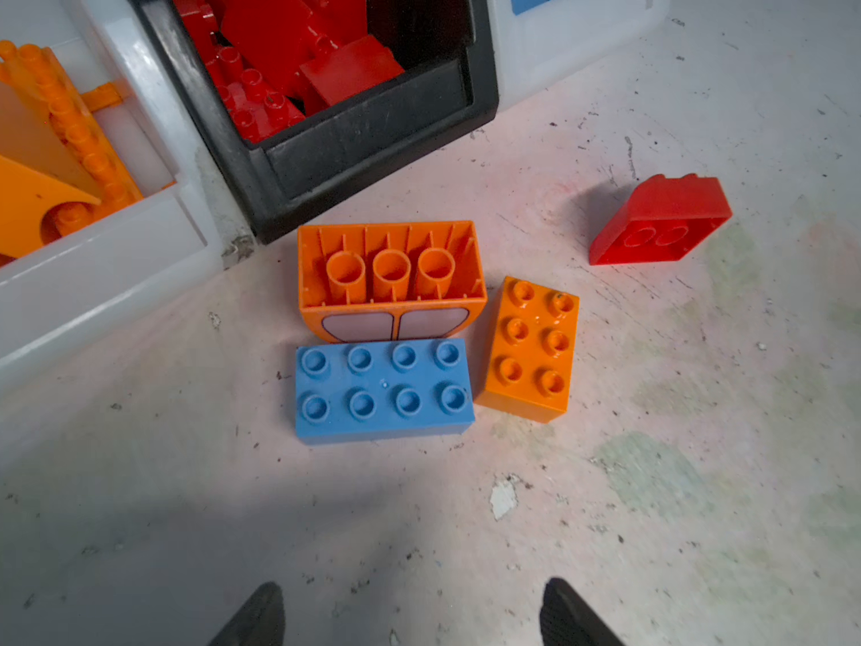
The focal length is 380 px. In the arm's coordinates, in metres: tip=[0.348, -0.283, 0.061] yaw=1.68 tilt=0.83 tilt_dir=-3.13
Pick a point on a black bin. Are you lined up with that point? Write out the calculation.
Black bin: pixel (368, 143)
Going straight down, the gripper lands at: (398, 566)
Offset right in the image ≈ -0.016 m
Offset up in the image ≈ 0.145 m
Image right, in the arm's axes = (cos(yaw), sin(yaw)) = (cos(1.68), sin(1.68)) = (-0.109, 0.994)
Image up, in the arm's axes = (-sin(yaw), cos(yaw)) = (-0.994, -0.109)
Move = offset right · image right + offset up · image up = -0.016 · (-0.109, 0.994) + 0.145 · (-0.994, -0.109) = (-0.142, -0.032) m
Goal = tip + move = (0.348, -0.283) + (-0.142, -0.032) = (0.206, -0.315) m
Length of the move = √((-0.142)² + (-0.032)²) = 0.146 m
Lined up (within 0.02 m)? 0.146 ≥ 0.02, so no
